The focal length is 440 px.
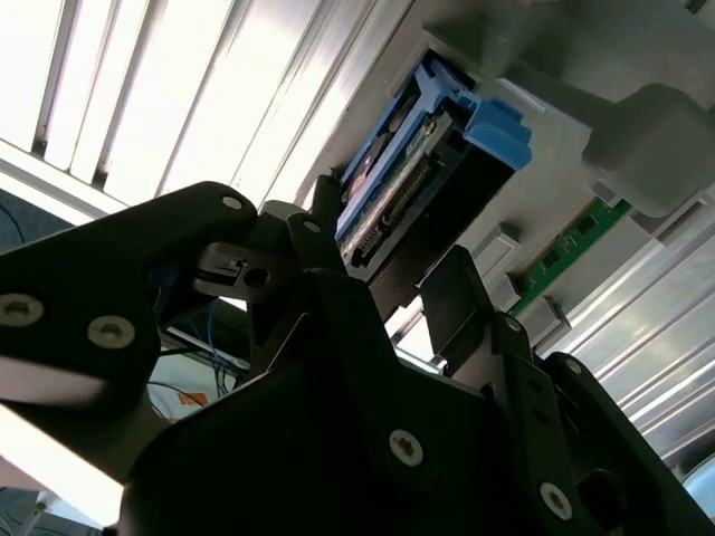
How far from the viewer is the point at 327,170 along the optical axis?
276 mm

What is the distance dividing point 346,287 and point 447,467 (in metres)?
0.040

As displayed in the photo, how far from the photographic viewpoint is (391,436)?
0.214 ft

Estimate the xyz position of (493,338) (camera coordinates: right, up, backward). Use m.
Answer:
(0.035, -0.019, -0.115)

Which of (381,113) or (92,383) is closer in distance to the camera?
(92,383)

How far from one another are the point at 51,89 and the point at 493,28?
26.0 centimetres

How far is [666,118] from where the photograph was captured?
0.390ft

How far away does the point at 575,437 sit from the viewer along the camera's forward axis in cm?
10.5

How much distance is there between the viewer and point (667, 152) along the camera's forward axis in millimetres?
123

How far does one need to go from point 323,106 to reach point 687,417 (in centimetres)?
39.5

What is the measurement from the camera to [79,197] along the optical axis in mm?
300

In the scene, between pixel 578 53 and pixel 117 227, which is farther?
pixel 578 53

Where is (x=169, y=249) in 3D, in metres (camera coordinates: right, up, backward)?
(-0.037, 0.003, -0.086)

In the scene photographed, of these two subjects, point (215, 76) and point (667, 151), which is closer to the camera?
point (667, 151)

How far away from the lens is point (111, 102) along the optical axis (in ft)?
0.877

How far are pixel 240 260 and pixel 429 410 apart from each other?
0.185 ft

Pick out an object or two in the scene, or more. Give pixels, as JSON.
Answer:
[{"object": "disk", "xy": [402, 189]}]

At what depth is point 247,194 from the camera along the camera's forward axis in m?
0.294
